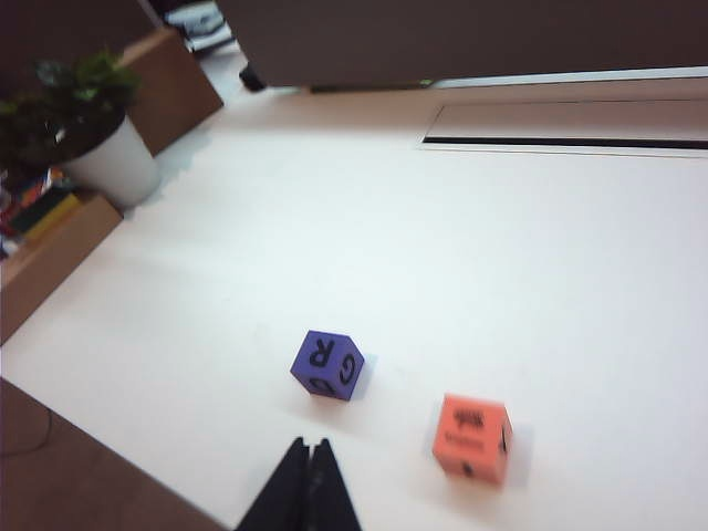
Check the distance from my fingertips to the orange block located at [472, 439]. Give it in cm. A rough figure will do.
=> 34 cm away.
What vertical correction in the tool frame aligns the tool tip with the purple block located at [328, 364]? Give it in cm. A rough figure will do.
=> Go 26 cm down.
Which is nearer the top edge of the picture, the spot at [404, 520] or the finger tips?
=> The finger tips are closer to the top edge than the spot at [404, 520].
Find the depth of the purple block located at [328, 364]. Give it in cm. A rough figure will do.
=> About 50 cm.
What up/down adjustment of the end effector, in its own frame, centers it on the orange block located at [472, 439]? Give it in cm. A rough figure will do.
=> Move the gripper 25 cm down.
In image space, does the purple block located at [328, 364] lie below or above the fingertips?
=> The purple block located at [328, 364] appears above the fingertips in the shot.
